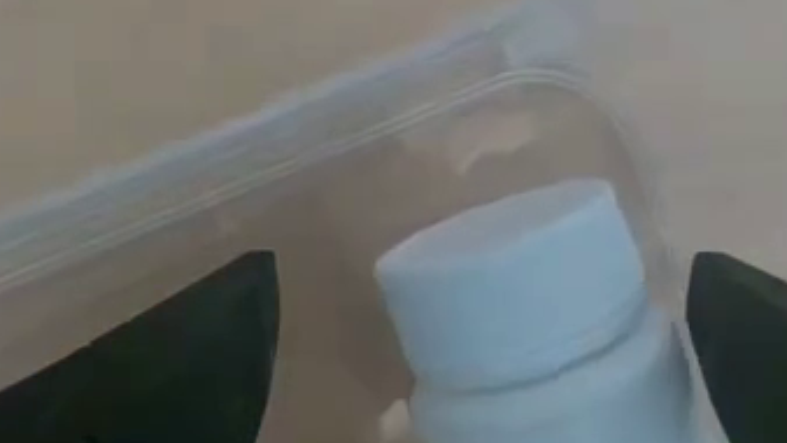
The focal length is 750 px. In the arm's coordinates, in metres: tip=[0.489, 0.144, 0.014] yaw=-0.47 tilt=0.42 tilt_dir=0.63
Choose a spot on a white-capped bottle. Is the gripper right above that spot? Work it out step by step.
White-capped bottle: pixel (515, 343)
Spot straight below the gripper: (485, 304)
Error right in the picture: about 0.004 m
Error up in the picture: about -0.005 m
Picture right, in the arm's axes = (cos(yaw), sin(yaw)) = (cos(-0.47), sin(-0.47)) = (0.892, -0.453)
Picture up, in the arm's axes = (-sin(yaw), cos(yaw)) = (0.453, 0.892)
Move = error right * picture right + error up * picture up = 0.004 * (0.892, -0.453) + (-0.005) * (0.453, 0.892) = (0.001, -0.006) m
Target = tip + move = (0.489, 0.144) + (0.001, -0.006) = (0.490, 0.138) m
Length of the move = sqrt(0.001^2 + (-0.006)^2) = 0.006 m
Lined up (within 0.02 m)? 0.006 < 0.02, so yes
